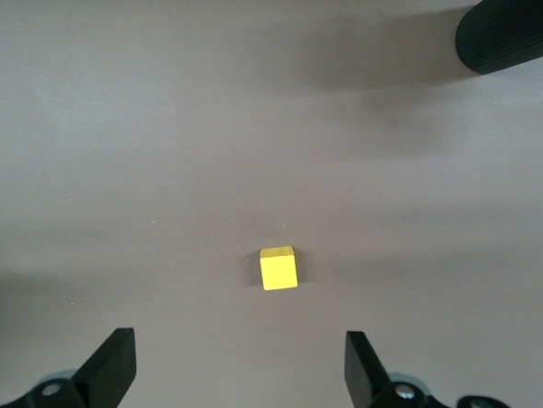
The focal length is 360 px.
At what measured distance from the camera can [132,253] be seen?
1.836 ft

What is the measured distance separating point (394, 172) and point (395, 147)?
0.037 meters

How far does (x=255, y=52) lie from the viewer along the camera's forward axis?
0.510 meters

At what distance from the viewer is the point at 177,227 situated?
1.815 feet

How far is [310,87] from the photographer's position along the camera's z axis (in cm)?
51.9

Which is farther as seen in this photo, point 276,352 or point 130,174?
point 276,352

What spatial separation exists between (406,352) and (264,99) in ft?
1.539

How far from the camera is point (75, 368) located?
0.595 m

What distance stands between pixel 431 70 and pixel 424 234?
0.797ft

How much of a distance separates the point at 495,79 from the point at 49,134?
659 mm

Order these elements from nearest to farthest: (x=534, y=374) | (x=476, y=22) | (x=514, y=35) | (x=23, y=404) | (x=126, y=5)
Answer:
(x=23, y=404) → (x=514, y=35) → (x=476, y=22) → (x=126, y=5) → (x=534, y=374)

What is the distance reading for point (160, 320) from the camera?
58.0cm

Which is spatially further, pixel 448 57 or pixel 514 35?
pixel 448 57

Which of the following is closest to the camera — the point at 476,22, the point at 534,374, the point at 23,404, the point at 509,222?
the point at 23,404

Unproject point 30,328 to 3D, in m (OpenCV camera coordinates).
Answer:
(-0.400, 0.207, 0.581)

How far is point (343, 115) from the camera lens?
0.526 m

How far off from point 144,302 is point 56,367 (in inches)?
7.82

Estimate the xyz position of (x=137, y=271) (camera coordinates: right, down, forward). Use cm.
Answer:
(-21.3, 10.7, 56.5)

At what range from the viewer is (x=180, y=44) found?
0.507 m

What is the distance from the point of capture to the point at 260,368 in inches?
23.52

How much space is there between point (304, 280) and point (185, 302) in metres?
0.195

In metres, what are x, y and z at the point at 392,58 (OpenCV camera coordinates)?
(0.172, -0.207, 0.513)

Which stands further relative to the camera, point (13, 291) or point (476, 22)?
point (13, 291)
